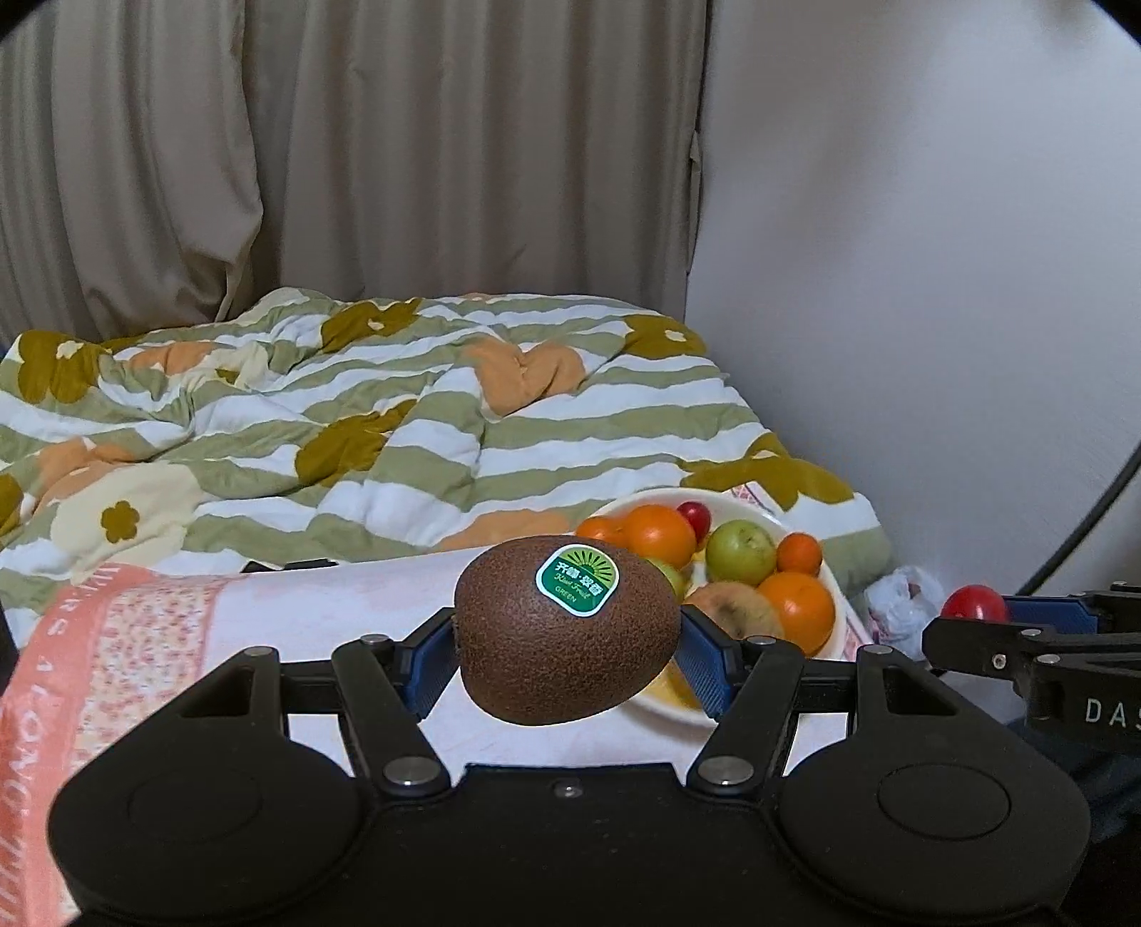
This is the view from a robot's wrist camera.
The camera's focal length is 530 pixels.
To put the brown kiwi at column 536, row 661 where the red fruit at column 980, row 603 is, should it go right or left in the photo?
Right.
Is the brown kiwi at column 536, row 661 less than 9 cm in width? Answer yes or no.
Yes.
